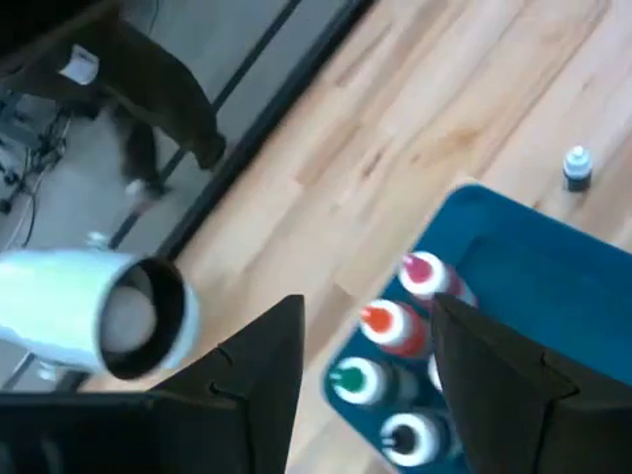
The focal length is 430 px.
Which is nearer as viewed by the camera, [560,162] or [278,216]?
[560,162]

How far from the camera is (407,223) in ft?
1.26

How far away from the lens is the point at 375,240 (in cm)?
39.5

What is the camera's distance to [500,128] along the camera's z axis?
1.220 feet

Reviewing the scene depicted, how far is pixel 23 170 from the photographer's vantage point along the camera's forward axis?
9.113ft

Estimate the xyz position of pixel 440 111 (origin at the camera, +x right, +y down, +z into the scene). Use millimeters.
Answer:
(121, -122, 411)

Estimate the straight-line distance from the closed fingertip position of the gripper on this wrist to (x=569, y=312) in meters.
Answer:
0.25

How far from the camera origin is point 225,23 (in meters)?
2.04

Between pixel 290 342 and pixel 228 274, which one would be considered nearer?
pixel 290 342

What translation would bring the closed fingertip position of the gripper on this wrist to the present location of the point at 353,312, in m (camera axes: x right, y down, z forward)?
(0.020, 0.048, 0.272)

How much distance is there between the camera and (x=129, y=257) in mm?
376

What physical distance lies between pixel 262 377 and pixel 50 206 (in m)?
2.77

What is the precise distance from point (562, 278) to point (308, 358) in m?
0.22

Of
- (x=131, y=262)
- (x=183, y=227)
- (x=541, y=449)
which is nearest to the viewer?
(x=541, y=449)

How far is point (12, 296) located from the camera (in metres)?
0.37

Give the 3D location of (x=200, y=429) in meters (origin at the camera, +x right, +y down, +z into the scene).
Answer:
(-0.012, 0.020, 0.045)

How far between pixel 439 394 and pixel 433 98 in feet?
0.91

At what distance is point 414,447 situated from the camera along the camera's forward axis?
22.5 centimetres

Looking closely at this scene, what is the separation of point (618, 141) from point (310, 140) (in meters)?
0.29

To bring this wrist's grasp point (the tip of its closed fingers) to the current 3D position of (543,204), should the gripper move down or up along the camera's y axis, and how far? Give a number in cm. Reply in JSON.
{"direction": "up", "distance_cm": 4.6}

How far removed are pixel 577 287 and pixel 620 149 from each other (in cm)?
11.5

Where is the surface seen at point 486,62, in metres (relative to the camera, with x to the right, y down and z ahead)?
(0.164, -0.168, 0.404)

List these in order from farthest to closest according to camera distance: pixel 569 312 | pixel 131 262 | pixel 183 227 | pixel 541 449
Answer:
pixel 183 227 > pixel 131 262 > pixel 569 312 > pixel 541 449

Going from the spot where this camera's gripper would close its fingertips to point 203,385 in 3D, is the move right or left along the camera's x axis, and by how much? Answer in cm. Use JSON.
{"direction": "left", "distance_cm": 3.1}

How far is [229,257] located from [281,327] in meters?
0.41

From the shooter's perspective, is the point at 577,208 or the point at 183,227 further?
the point at 183,227

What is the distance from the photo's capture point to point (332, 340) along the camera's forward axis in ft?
1.25
